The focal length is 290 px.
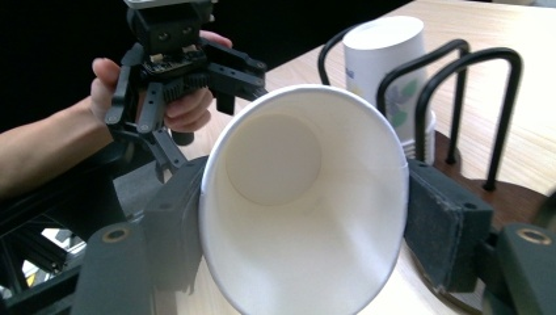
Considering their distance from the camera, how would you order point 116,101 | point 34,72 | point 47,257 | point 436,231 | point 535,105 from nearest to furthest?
point 436,231, point 116,101, point 535,105, point 34,72, point 47,257

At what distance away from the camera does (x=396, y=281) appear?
0.668ft

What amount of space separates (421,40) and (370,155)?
0.139 m

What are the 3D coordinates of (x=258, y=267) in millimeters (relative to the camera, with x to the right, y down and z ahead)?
(-6, 36, 93)

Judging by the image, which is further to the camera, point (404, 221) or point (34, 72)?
point (34, 72)

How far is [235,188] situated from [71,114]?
300 millimetres

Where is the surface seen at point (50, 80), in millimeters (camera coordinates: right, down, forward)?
(-666, -224, 830)

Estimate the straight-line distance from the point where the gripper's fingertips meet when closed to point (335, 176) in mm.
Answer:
20

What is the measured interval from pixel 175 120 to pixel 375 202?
222 mm

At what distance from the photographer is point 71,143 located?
0.339 metres

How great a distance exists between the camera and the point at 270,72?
1.762ft

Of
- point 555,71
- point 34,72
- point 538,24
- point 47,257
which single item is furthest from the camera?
point 47,257

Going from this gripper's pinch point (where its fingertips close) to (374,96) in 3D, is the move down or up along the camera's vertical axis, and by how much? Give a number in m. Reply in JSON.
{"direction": "up", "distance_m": 0.050}

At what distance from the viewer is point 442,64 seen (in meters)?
0.382

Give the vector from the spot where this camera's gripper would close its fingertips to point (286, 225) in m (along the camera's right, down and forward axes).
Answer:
(-0.005, 0.023, 0.011)

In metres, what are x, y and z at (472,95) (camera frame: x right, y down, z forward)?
(0.222, -0.070, 0.321)

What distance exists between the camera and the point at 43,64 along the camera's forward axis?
2.642 ft

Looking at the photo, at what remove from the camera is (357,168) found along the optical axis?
0.105 m

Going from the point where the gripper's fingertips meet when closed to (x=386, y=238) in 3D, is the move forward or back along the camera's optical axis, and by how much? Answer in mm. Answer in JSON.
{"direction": "back", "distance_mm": 23}

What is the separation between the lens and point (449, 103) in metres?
0.324

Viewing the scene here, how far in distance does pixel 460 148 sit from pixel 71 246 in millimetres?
1660

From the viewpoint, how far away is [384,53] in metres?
0.186

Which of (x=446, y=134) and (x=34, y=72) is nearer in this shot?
(x=446, y=134)

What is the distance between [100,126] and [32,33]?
27.22 inches

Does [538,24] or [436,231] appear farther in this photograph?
[538,24]

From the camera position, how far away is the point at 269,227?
4.72 inches

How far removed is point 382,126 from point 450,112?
0.934ft
